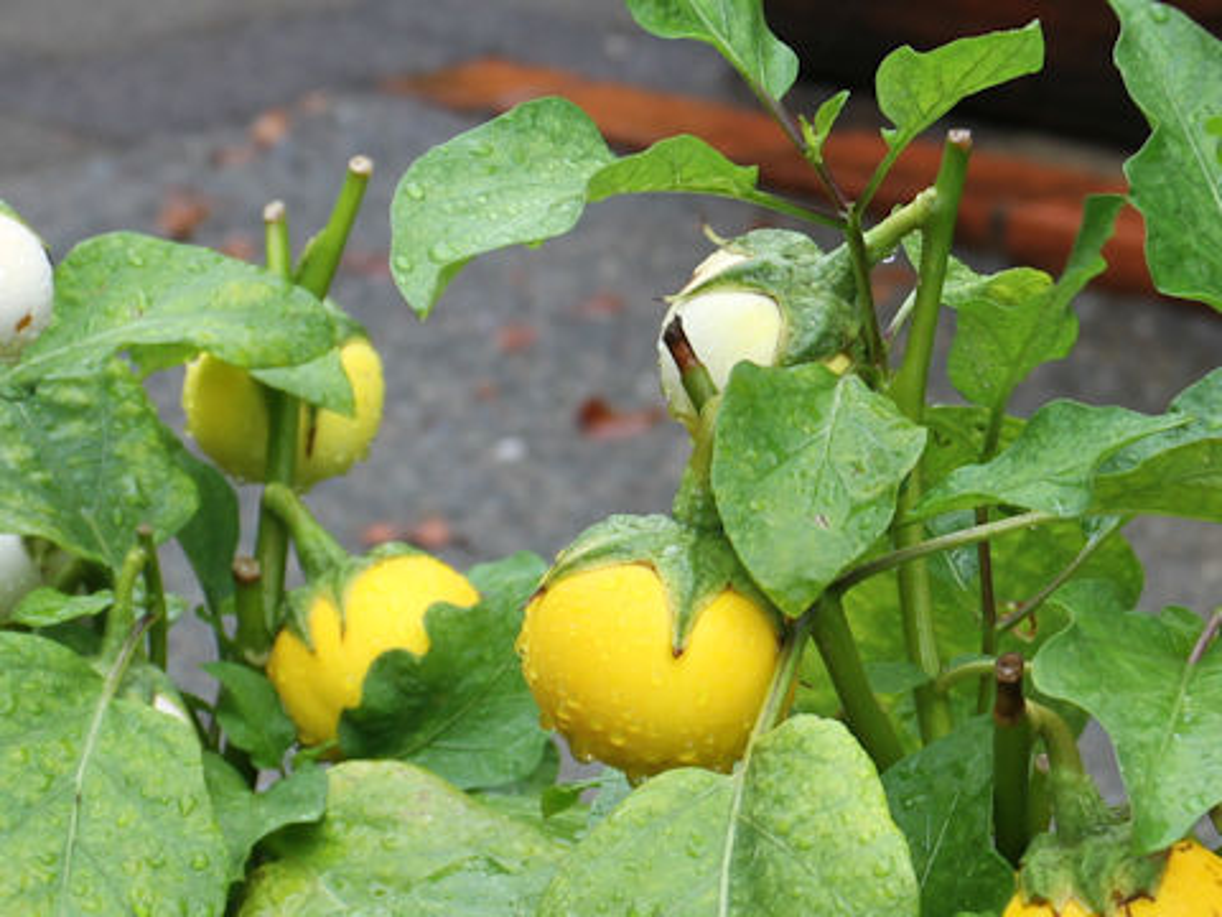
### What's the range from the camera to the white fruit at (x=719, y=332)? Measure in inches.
28.8 inches

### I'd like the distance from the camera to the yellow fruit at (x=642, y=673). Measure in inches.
26.9 inches

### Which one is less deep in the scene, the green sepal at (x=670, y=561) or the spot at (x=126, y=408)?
the green sepal at (x=670, y=561)

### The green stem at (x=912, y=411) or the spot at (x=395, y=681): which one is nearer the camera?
the green stem at (x=912, y=411)

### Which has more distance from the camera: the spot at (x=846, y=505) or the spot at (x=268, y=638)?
the spot at (x=268, y=638)

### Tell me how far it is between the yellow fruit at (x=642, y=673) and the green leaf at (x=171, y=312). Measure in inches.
8.5 inches

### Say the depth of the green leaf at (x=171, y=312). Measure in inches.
33.0 inches

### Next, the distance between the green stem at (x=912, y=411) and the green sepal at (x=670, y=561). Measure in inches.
3.1 inches

